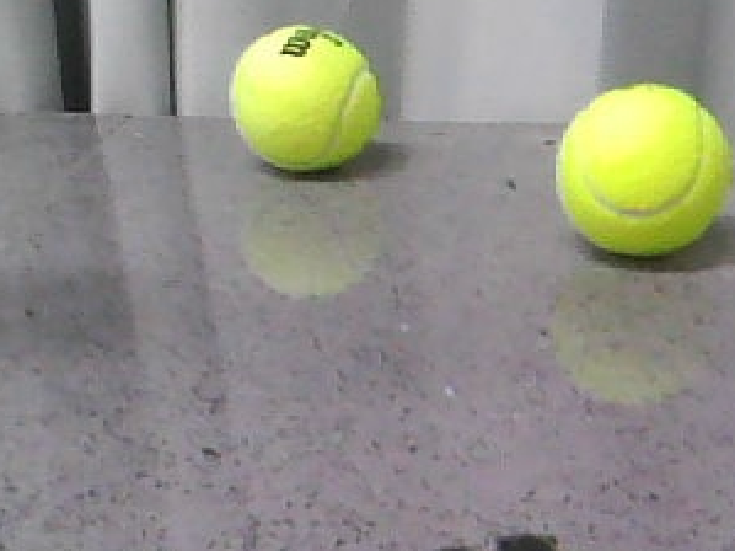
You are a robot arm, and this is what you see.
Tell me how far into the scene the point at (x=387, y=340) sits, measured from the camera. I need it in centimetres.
39.9 cm
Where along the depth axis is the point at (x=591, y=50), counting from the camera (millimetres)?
642 mm
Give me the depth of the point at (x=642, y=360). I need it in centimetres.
38.1 cm
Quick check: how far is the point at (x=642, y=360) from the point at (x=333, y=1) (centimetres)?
34.9 cm
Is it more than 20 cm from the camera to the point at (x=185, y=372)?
Yes
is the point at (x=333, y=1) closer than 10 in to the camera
No
